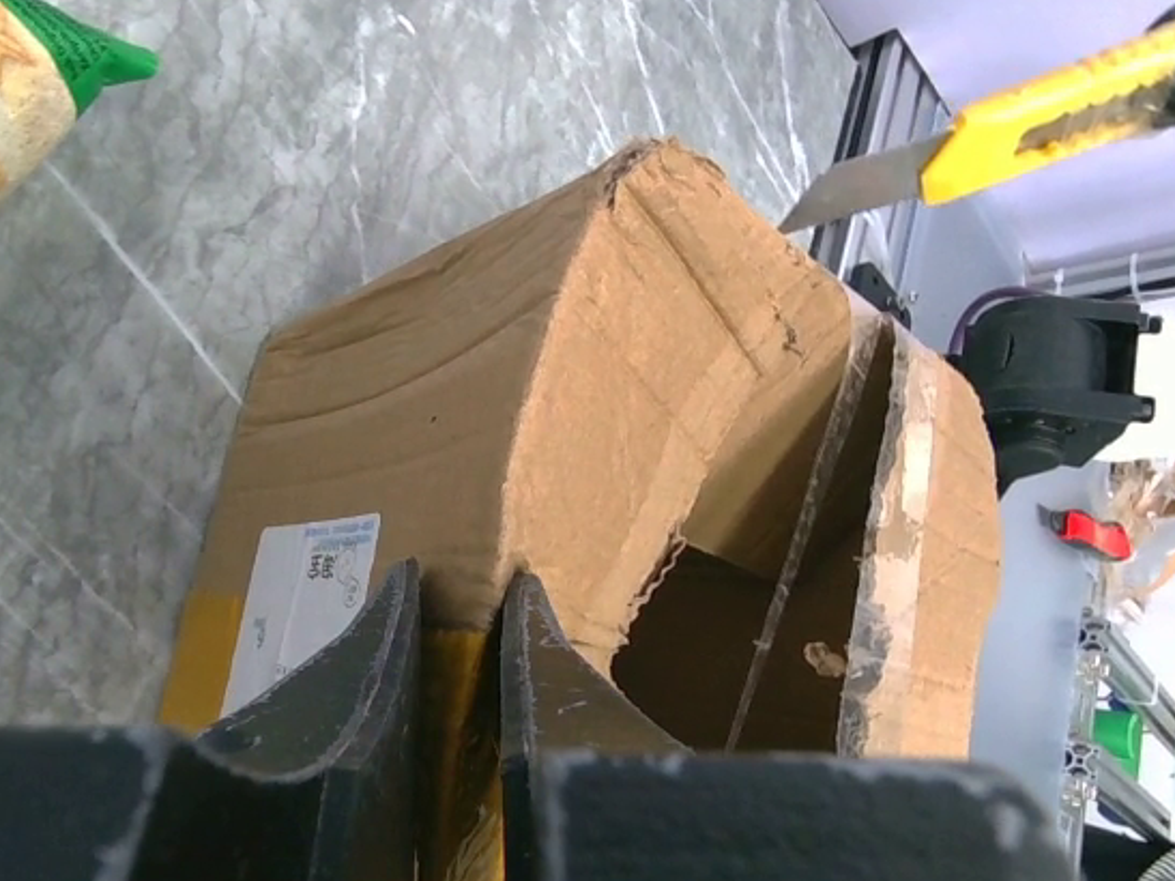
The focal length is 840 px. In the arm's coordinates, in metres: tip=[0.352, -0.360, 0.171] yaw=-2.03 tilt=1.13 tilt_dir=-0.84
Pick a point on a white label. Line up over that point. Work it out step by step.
White label: at (308, 581)
Spot straight below the gripper: (297, 585)
Offset right in the picture ≈ -0.004 m
Offset up in the picture ≈ 0.001 m
Picture right, in the arm's axes = (cos(yaw), sin(yaw)) = (cos(-2.03), sin(-2.03)) = (-0.443, -0.896)
Picture up, in the arm's axes = (-sin(yaw), cos(yaw)) = (0.896, -0.443)
Move = offset right × picture right + offset up × picture up = -0.004 × (-0.443, -0.896) + 0.001 × (0.896, -0.443) = (0.003, 0.003) m
Target = tip + move = (0.352, -0.360) + (0.003, 0.003) = (0.355, -0.357) m
Length of the move = √(0.003² + 0.003²) = 0.004 m
Lined up already (within 0.02 m)? 0.004 < 0.02, so yes
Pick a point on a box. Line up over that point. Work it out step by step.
Box: at (619, 396)
Spot straight below the gripper: (297, 585)
Offset right in the picture ≈ 0.014 m
Offset up in the picture ≈ 0.034 m
Picture right, in the arm's axes = (cos(yaw), sin(yaw)) = (cos(-2.03), sin(-2.03)) = (-0.443, -0.896)
Picture up, in the arm's axes = (-sin(yaw), cos(yaw)) = (0.896, -0.443)
Move = offset right × picture right + offset up × picture up = 0.014 × (-0.443, -0.896) + 0.034 × (0.896, -0.443) = (0.024, -0.028) m
Target = tip + move = (0.352, -0.360) + (0.024, -0.028) = (0.376, -0.388) m
Length of the move = √(0.024² + (-0.028)²) = 0.037 m
Lined up already (within 0.02 m)? 0.037 ≥ 0.02, so no
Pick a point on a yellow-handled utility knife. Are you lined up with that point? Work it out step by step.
Yellow-handled utility knife: at (1130, 91)
Spot straight below the gripper: (297, 585)
Offset right in the picture ≈ 0.099 m
Offset up in the picture ≈ 0.097 m
Picture right, in the arm's axes = (cos(yaw), sin(yaw)) = (cos(-2.03), sin(-2.03)) = (-0.443, -0.896)
Picture up, in the arm's axes = (-sin(yaw), cos(yaw)) = (0.896, -0.443)
Move = offset right × picture right + offset up × picture up = 0.099 × (-0.443, -0.896) + 0.097 × (0.896, -0.443) = (0.043, -0.132) m
Target = tip + move = (0.352, -0.360) + (0.043, -0.132) = (0.395, -0.492) m
Length of the move = √(0.043² + (-0.132)²) = 0.139 m
Lined up (within 0.02 m)? 0.139 ≥ 0.02, so no
